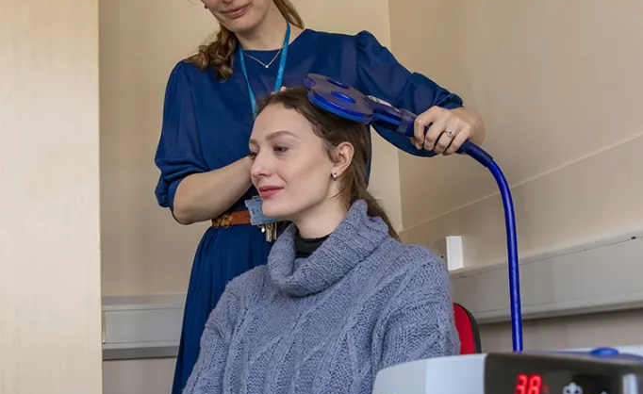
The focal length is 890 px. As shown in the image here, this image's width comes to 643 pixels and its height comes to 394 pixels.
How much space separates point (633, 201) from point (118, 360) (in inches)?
58.4

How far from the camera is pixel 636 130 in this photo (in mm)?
1381

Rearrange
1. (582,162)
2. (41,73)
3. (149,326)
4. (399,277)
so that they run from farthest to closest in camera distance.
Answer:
(149,326) → (41,73) → (582,162) → (399,277)

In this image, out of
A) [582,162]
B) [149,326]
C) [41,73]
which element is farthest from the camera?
[149,326]

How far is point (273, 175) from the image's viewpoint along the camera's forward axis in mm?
1407

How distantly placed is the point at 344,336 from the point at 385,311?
0.22 ft

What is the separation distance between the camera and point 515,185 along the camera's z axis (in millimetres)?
1757

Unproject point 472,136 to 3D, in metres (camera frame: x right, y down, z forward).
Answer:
(0.26, -0.10, 1.51)

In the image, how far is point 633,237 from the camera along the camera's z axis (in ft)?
4.38

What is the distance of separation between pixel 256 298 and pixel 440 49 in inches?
38.8

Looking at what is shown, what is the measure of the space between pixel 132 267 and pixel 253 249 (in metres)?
0.80

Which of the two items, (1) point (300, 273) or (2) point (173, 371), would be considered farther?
(2) point (173, 371)

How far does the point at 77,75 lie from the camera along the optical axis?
1907 mm

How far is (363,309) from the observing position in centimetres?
123

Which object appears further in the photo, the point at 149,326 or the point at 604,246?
the point at 149,326

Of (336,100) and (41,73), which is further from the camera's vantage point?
(41,73)

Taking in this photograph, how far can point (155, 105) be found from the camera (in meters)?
2.44

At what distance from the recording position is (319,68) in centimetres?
174

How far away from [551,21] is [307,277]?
2.35 feet

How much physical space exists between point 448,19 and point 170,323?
105 centimetres

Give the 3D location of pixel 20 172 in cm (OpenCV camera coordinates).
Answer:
(-62, -5, 186)

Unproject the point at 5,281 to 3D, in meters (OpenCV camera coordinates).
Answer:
(-0.64, 0.17, 1.83)

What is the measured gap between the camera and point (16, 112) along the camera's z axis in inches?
73.7
